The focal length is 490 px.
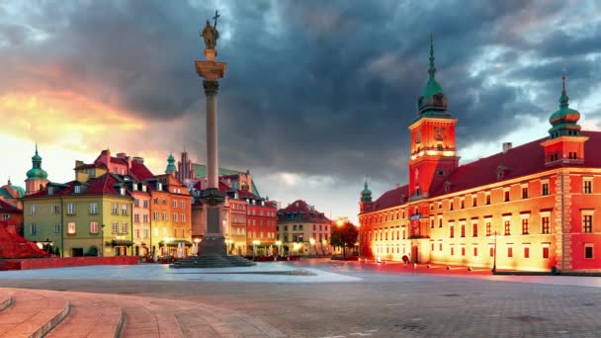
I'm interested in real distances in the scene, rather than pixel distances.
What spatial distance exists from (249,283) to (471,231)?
1983 inches

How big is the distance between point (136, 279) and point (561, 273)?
38.6m

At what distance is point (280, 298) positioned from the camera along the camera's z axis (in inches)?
842

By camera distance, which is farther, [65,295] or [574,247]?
[574,247]

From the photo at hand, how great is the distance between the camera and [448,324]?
14477mm

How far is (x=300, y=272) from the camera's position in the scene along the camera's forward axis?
132 ft

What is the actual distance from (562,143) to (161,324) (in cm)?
5268

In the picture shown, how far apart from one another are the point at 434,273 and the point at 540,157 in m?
22.4

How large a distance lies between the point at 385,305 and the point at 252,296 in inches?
249

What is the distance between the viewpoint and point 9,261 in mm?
48281

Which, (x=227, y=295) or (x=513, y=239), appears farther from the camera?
(x=513, y=239)

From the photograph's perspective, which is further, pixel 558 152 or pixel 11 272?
pixel 558 152

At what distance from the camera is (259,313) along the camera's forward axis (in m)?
16.7

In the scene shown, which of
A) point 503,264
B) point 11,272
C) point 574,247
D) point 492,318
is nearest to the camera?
point 492,318

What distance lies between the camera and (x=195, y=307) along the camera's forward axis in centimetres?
1736

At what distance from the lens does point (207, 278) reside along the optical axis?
113ft

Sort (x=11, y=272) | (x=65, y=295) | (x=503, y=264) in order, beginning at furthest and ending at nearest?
1. (x=503, y=264)
2. (x=11, y=272)
3. (x=65, y=295)

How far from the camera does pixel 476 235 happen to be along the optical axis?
232 feet

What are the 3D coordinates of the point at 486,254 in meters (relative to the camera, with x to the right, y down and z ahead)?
(25.45, 11.68, 67.38)

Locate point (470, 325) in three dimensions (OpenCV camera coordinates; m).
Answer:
(4.90, 4.53, 14.27)

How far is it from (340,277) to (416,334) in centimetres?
2452

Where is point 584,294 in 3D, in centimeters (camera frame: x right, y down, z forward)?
(1416, 623, 2458)

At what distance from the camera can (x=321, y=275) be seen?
127ft
